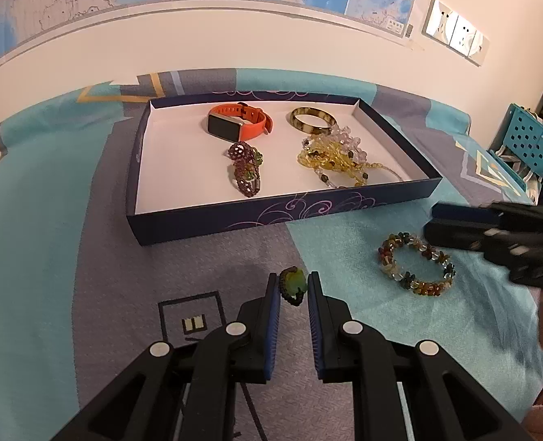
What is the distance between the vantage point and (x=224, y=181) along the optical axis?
212mm

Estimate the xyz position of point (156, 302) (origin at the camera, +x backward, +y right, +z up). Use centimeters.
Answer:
(-13.8, -7.2, -5.0)

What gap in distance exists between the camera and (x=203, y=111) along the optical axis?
0.905 feet

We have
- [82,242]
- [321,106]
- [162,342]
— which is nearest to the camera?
[162,342]

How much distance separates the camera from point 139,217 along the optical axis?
141 millimetres

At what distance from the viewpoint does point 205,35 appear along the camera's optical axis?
26.8 cm

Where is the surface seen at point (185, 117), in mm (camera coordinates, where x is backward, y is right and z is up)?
(-272, -106, 123)

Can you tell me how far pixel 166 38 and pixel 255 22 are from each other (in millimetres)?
126

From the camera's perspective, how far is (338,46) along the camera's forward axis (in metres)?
0.32

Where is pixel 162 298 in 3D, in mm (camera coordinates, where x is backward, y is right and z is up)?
(-141, -69, -48)

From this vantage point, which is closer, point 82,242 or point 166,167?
point 82,242

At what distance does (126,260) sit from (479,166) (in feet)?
1.76

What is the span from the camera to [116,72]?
261mm

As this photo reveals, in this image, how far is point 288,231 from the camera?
189 mm

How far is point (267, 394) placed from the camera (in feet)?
0.37

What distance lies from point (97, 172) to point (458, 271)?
1.183ft

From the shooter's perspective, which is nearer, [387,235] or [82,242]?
[82,242]

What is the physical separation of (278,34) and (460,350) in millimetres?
429

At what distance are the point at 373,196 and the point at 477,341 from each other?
0.16 metres

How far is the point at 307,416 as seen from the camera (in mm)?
105

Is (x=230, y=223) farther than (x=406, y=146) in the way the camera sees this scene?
No

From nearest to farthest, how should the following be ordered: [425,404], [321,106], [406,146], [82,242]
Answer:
1. [425,404]
2. [82,242]
3. [406,146]
4. [321,106]

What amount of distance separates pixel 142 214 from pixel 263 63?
0.995 ft
